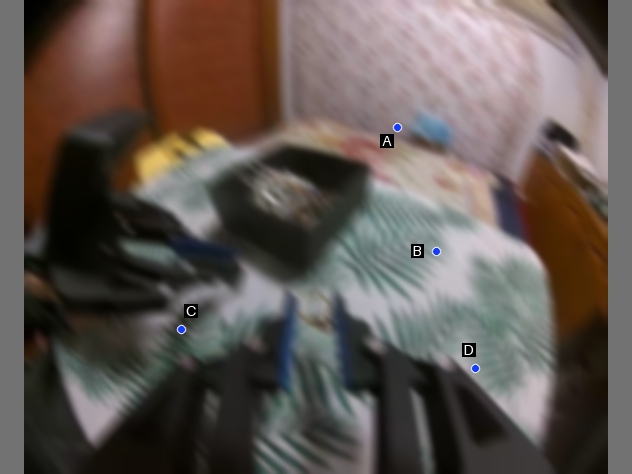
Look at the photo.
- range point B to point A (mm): 1965
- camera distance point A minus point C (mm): 1577
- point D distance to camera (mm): 127
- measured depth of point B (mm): 215
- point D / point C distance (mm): 248
